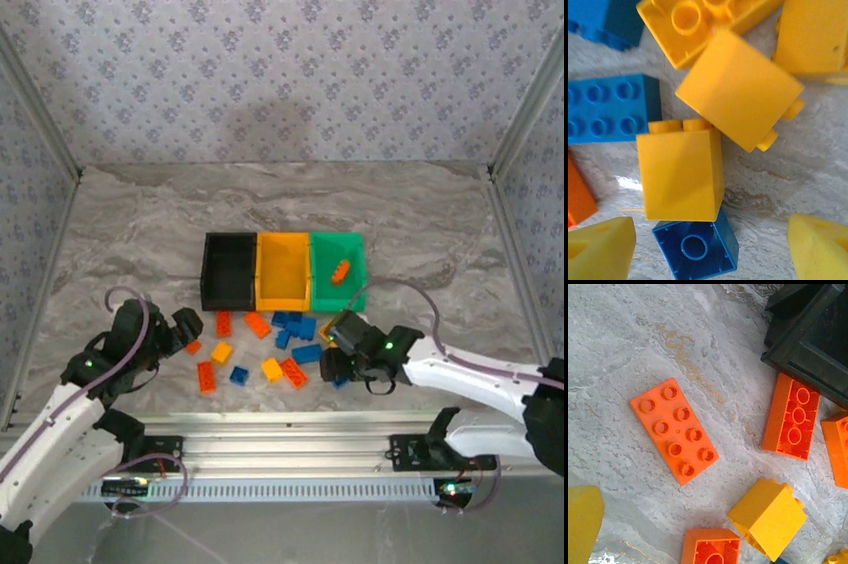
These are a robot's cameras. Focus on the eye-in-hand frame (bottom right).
Input: In which direction and by how much should the end effector translate sideways to align with the flat red-orange brick at pixel (674, 429)? Tell me briefly.
Output: Best guess: 4.2cm left.
Input: In which direction and by how much should the end effector translate sideways to align with the yellow lego at pixel (768, 517)? Tell me briefly.
Output: Best guess: 1.9cm right.
Input: To line the tool tip up with the yellow lego at pixel (768, 517), do you move up or down in the image? Answer in a sentence.
Output: Go down.
Input: In the direction the fingers point, how far is the flat red-orange brick at pixel (674, 429) ahead of the jaws? Tell me briefly.
Output: 8.2cm forward.
